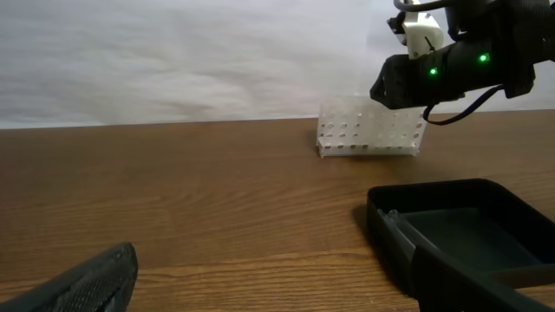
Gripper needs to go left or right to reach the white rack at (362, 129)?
right
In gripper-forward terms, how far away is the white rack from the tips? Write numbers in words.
thirty-nine centimetres
